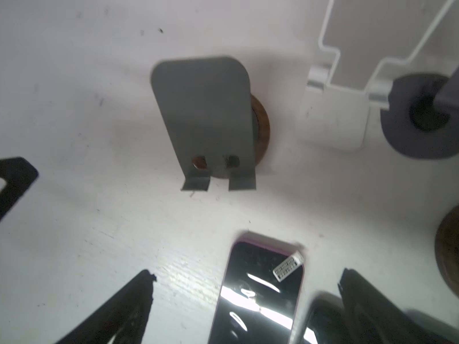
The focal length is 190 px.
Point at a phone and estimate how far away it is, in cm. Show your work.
Location: (258, 301)
Opposite edges: (220, 290), (295, 308)
Size in pixels = sqrt((295 - 220)^2 + (308 - 290)^2) = 77 px
Physical size: about 7.3 cm
Distance = focal length * physical size / size in pixels = 190 * 7.3 / 77 = 18.0 cm
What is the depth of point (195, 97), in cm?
13.7
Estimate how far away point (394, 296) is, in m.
0.176
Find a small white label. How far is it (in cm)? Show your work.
Location: (292, 263)
Opposite edges: (275, 277), (301, 255)
Size in pixels = sqrt((301 - 275)^2 + (277 - 255)^2) = 34 px
Physical size: about 3.1 cm
Distance = focal length * physical size / size in pixels = 190 * 3.1 / 34 = 17.3 cm
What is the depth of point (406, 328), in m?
0.060
